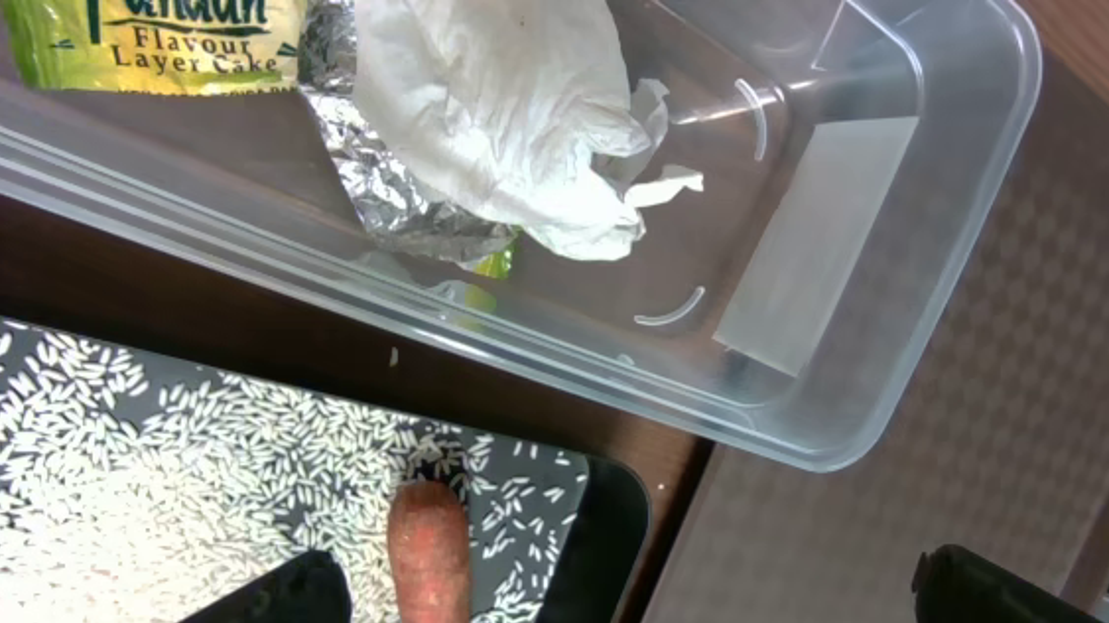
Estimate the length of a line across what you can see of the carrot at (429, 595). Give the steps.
Physical span ≈ 2.4 cm
Endpoints: (396, 597), (469, 594)
Apparent span = √((469 − 396)² + (597 − 594)²) = 73 px
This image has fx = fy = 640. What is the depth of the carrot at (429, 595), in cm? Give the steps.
Depth = focal length × physical span ÷ apparent span = 640 × 2.4 ÷ 73 = 21.0 cm
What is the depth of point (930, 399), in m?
0.31
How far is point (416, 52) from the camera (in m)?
0.16
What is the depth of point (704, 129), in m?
0.24
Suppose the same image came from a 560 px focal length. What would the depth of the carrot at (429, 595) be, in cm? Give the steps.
Depth = focal length × physical span ÷ apparent span = 560 × 2.4 ÷ 73 = 18.4 cm
